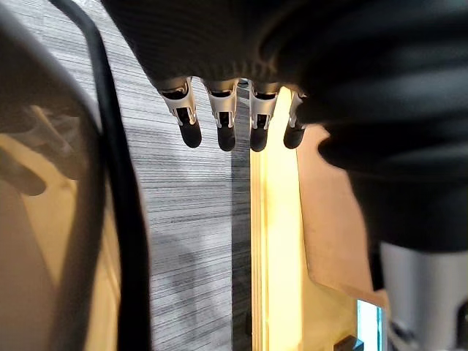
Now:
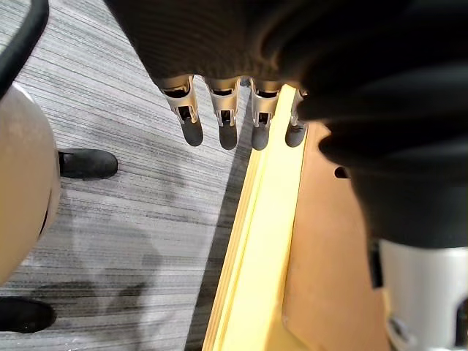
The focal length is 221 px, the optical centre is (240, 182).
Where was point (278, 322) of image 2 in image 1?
[307, 278]
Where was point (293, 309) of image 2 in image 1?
[317, 265]
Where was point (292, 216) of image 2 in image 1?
[298, 189]
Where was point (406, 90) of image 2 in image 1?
on the gripper
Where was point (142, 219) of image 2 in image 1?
[171, 225]
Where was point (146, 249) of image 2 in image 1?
[181, 250]
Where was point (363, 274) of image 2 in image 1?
hidden
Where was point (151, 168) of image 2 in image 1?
[167, 179]
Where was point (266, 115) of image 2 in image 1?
on the gripper
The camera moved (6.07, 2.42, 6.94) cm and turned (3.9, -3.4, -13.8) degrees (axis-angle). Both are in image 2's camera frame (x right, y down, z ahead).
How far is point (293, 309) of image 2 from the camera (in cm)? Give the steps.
Match in image 1: (317, 265)
Lens distortion: small
Without the rotation = (317, 265) rotated by (-3.9, 3.4, 13.8) degrees = (309, 303)
Disparity in x = 309 − 293 = 16 px
Pixels from centre = 309 − 240 = 69 px
Depth = (focal length × move right − pixels from centre × move ahead) ÷ disparity = (221 × 6.07 − 69 × 6.94) ÷ 16 = (1341.47 − 478.86) ÷ 16 = 862.61 ÷ 16 = 53.9 cm
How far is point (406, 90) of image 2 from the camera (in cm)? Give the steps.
Match in image 1: it moves with the camera, so can't triangulate
Estimated depth ≈ 4.6 cm
